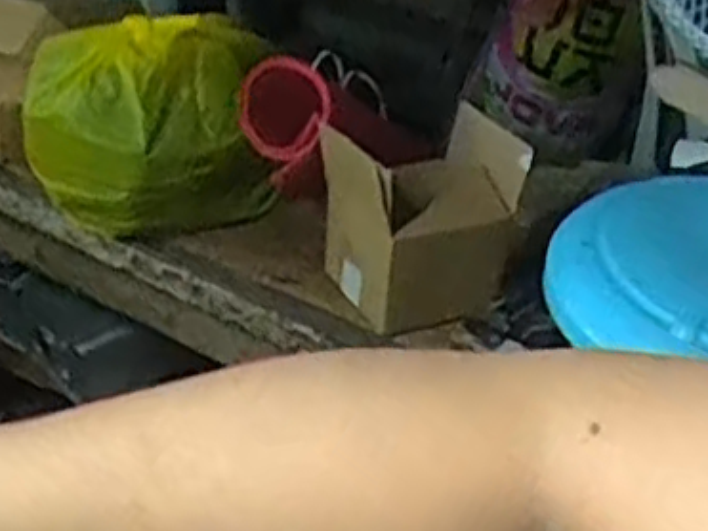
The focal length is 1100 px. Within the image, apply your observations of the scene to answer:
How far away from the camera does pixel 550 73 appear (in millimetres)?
2212

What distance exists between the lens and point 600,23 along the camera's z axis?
2.057 m

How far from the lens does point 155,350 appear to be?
3.993ft

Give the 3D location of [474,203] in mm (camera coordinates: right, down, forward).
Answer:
(115, -59, 1048)

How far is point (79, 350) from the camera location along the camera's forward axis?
1.306 metres

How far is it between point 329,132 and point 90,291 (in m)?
0.383

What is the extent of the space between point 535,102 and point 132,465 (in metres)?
1.933

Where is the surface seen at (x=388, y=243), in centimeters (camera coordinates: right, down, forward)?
(3.1, -2.0, 98.1)

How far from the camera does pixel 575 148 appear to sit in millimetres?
2174

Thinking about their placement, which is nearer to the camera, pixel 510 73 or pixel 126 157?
pixel 126 157

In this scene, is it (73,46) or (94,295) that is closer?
(73,46)

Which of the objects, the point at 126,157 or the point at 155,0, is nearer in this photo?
the point at 126,157

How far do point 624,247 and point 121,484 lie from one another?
19.17 inches

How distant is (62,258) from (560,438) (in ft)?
3.440

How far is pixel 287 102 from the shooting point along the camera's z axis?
1223 mm

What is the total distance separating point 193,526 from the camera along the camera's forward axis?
1.008ft

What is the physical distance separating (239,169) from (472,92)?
1.171 m

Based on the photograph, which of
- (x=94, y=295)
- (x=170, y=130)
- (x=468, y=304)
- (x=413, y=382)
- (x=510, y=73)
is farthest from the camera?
(x=510, y=73)

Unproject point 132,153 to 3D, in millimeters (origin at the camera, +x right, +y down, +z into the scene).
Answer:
(-207, -105, 1042)

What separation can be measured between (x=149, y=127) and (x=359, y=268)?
0.244m

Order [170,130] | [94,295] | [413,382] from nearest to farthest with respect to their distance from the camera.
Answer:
[413,382] → [170,130] → [94,295]

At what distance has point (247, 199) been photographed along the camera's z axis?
1181 mm

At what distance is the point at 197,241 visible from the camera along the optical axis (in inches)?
45.06
